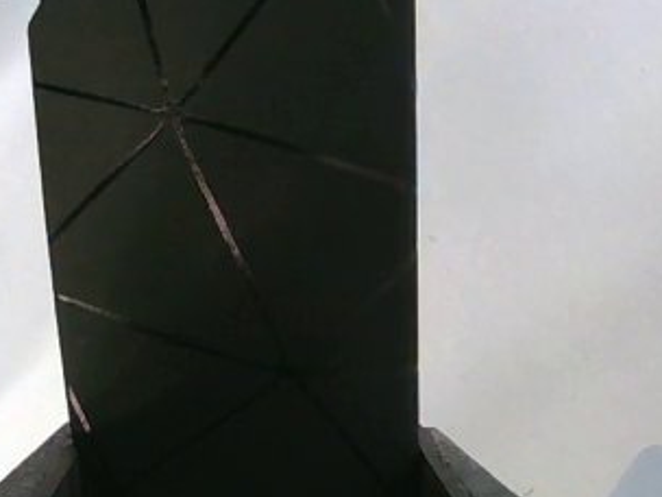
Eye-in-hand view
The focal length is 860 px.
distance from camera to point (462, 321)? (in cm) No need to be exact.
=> 37 cm
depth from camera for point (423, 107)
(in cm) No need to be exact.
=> 40 cm
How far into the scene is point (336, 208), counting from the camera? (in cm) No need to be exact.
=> 12 cm
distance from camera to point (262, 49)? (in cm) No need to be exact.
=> 12 cm
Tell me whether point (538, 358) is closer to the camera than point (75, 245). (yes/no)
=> no
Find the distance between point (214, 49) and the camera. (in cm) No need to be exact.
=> 12 cm
